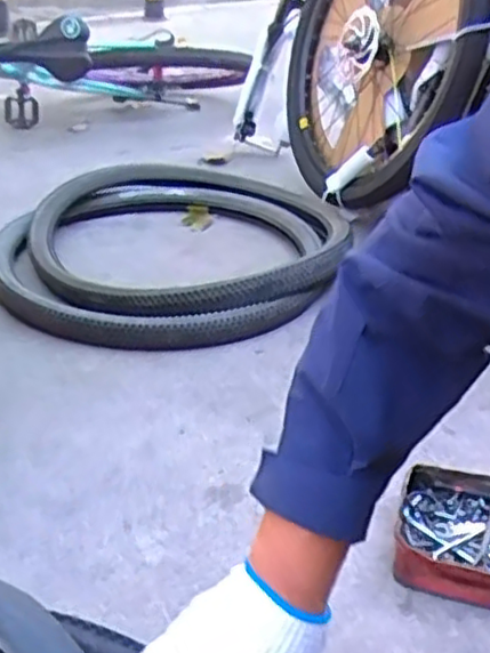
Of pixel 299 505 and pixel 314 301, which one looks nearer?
pixel 299 505

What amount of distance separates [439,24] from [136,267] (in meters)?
0.706

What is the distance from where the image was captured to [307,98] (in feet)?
5.662

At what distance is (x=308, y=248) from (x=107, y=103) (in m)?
1.130

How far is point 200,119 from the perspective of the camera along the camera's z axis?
220.4cm

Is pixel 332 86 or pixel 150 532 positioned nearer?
pixel 150 532

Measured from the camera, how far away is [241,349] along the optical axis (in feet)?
3.915

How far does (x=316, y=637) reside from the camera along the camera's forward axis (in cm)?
50.7

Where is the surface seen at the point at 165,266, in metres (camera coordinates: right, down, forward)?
(-0.153, -0.115, 1.444)

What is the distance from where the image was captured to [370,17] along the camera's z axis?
1.479 meters

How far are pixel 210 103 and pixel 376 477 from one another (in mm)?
1963

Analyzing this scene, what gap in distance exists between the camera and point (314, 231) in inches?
57.95

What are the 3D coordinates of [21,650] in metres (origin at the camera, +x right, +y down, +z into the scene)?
(-0.166, 0.241, 0.549)

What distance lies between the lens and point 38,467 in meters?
0.943

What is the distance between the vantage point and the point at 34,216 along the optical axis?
146.7 cm

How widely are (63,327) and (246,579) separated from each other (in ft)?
2.429

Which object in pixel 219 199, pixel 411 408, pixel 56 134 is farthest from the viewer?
pixel 56 134

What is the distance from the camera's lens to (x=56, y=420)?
3.330ft

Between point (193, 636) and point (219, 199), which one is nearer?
point (193, 636)

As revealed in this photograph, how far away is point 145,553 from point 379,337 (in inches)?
19.76

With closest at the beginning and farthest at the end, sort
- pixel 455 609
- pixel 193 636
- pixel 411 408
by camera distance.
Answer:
pixel 411 408 → pixel 193 636 → pixel 455 609

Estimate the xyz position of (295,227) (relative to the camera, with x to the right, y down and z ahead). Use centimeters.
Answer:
(9.8, -19.5, 150.5)

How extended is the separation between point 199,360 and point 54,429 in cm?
26.4
